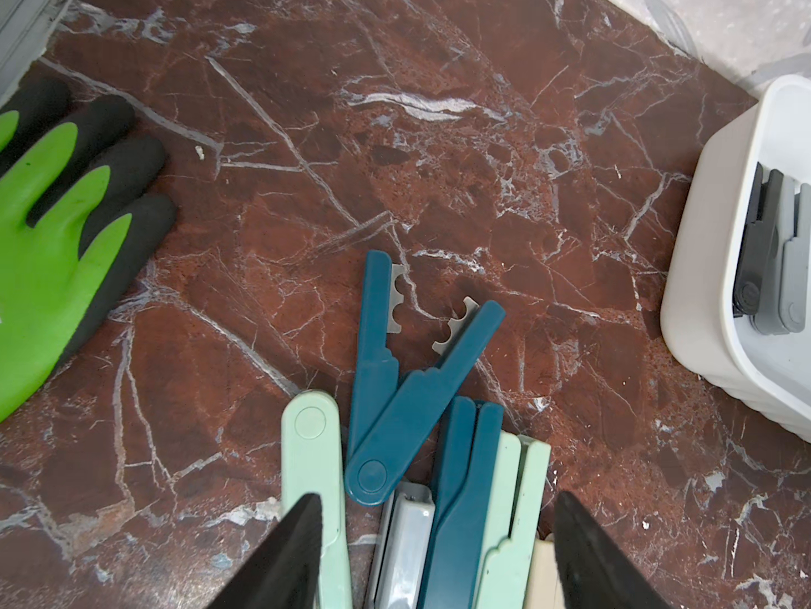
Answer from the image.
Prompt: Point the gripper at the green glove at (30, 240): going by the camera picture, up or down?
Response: up

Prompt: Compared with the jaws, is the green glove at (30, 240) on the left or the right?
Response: left

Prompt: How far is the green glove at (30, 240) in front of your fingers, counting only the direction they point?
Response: 12.0 centimeters

